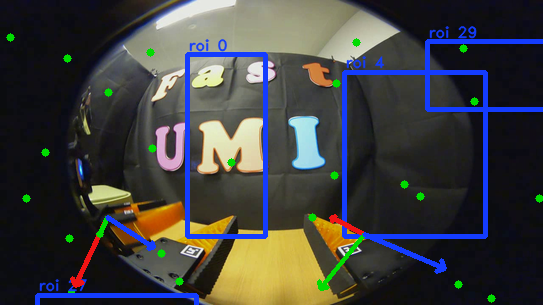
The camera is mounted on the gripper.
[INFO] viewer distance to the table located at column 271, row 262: 34.6 cm
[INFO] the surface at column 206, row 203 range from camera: 60.8 cm
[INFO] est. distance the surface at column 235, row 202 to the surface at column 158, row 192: 52.2 cm
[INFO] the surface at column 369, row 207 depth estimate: 59.2 cm
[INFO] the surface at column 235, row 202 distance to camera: 60.4 cm
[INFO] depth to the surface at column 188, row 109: 64.2 cm
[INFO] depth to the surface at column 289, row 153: 61.1 cm
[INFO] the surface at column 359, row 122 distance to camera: 62.0 cm
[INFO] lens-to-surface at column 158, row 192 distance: 63.1 cm
